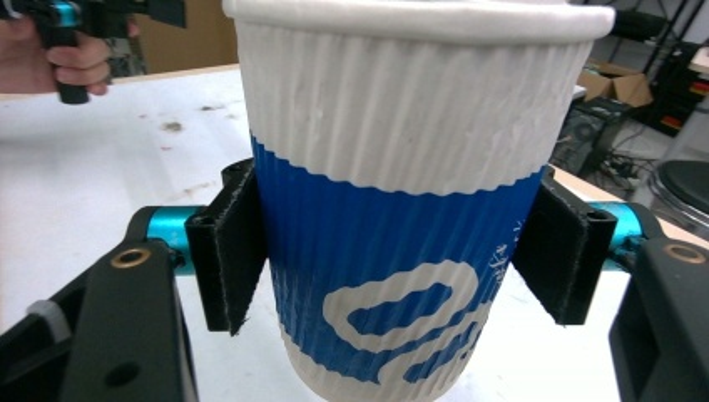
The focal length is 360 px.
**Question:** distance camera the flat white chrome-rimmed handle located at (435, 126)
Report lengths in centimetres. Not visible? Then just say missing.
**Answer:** missing

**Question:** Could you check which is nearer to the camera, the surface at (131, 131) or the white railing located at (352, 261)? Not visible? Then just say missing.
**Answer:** missing

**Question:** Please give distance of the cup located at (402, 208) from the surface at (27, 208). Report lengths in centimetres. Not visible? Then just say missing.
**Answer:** 38.5 cm

